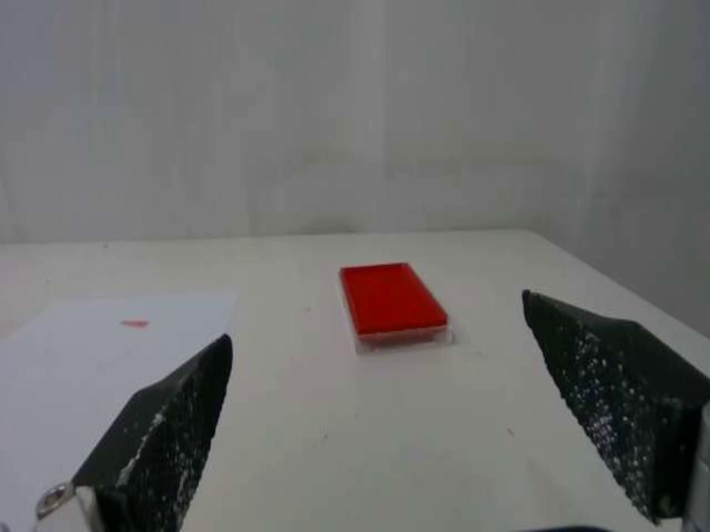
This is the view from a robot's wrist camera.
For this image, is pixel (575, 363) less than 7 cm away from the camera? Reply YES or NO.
NO

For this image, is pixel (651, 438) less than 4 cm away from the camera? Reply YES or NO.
NO

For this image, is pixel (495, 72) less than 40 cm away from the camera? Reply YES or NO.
NO

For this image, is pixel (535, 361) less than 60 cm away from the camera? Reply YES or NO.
YES

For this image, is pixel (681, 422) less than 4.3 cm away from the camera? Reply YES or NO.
NO

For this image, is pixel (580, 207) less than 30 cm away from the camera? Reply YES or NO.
NO

